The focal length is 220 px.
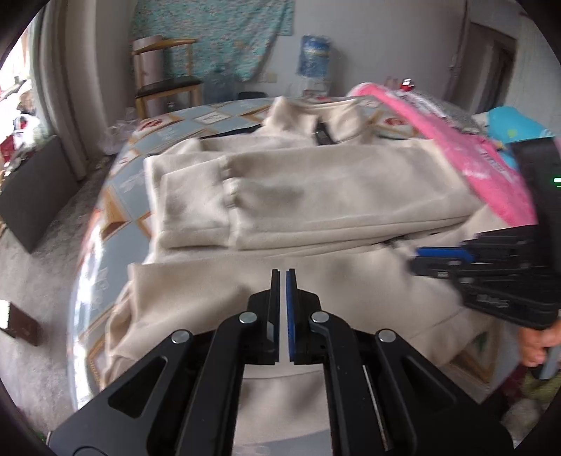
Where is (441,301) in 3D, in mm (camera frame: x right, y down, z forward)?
(131, 64, 132)

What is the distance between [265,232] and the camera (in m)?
0.175

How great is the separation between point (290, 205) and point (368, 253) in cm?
9.0

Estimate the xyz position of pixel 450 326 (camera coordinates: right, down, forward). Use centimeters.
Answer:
(13.4, 8.1, 11.6)

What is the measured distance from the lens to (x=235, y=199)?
0.194 metres

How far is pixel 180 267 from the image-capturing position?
0.456ft

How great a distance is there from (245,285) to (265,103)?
480mm

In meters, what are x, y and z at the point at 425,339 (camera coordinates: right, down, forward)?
(0.107, 0.087, 0.117)

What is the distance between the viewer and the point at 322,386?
101mm

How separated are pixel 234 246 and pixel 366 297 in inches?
4.28

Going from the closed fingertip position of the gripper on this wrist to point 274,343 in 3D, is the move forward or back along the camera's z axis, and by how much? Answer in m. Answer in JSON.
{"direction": "back", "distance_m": 0.062}

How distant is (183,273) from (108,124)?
5.225 feet

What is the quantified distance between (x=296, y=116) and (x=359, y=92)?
0.578 m

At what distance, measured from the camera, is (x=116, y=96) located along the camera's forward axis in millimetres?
1002

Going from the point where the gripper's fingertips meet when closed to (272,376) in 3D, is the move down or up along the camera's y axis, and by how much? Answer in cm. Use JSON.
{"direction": "down", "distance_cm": 5.7}

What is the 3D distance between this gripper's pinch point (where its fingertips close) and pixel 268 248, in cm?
4.6

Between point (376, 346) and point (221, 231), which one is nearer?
point (376, 346)

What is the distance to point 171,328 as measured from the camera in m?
0.112

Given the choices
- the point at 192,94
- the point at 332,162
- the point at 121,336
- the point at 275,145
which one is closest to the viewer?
the point at 121,336

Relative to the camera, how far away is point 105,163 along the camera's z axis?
42.18 inches

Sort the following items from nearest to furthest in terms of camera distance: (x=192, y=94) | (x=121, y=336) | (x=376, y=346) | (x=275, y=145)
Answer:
(x=376, y=346), (x=121, y=336), (x=275, y=145), (x=192, y=94)

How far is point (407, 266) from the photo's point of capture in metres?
0.165

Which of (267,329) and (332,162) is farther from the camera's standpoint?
(332,162)

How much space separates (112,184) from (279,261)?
273mm

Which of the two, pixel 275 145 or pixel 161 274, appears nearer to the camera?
pixel 161 274

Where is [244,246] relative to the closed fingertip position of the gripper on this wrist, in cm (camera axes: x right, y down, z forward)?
(-2.8, -1.7, 3.5)

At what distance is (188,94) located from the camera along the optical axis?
1447 millimetres
